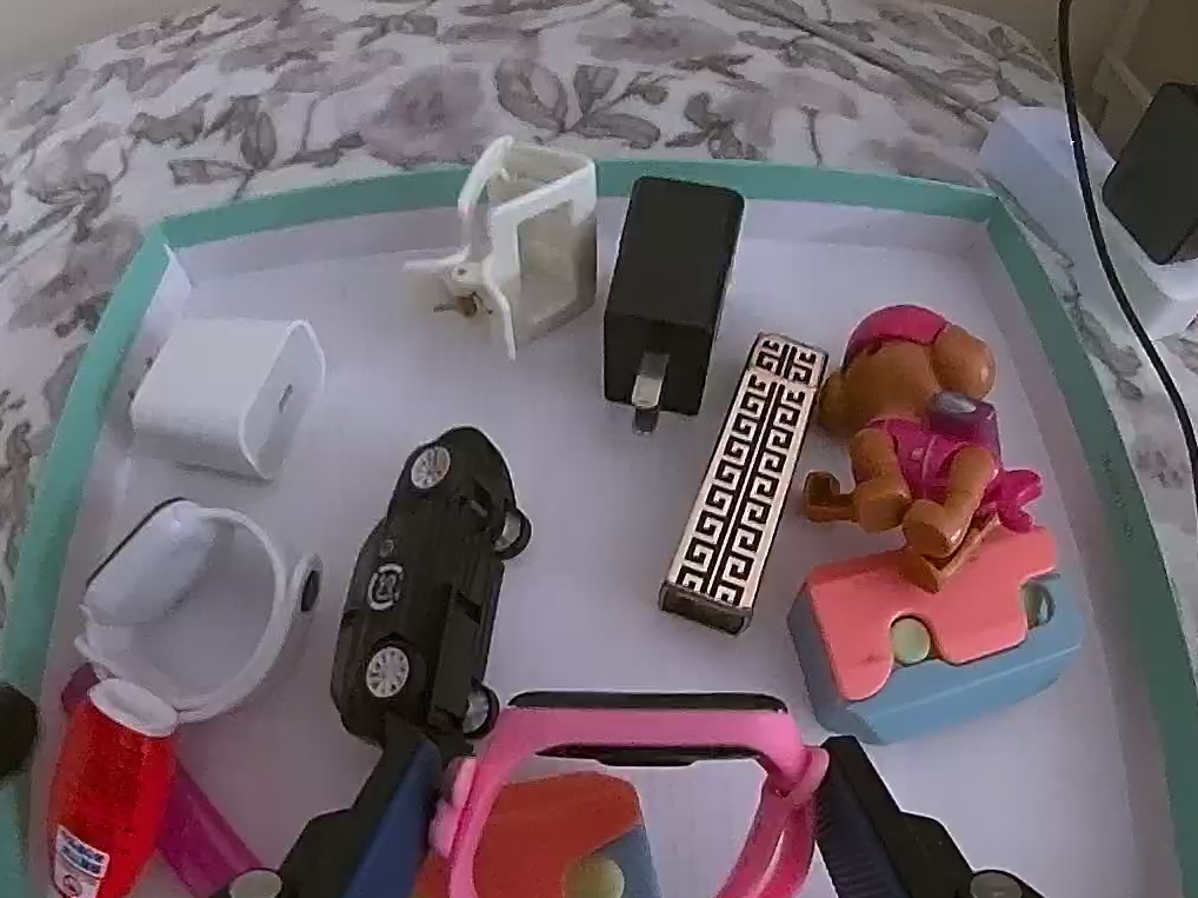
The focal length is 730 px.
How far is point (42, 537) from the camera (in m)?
0.147
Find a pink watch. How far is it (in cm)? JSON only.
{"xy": [638, 856], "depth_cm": 12.7}
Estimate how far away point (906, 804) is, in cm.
14.9
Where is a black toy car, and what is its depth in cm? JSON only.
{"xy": [434, 578], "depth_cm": 14.0}
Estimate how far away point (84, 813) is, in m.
0.114
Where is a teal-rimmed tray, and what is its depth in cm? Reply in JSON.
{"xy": [52, 479], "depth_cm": 15.1}
